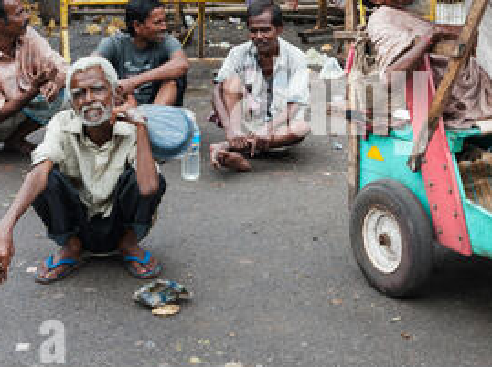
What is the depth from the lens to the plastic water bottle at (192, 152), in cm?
607.8
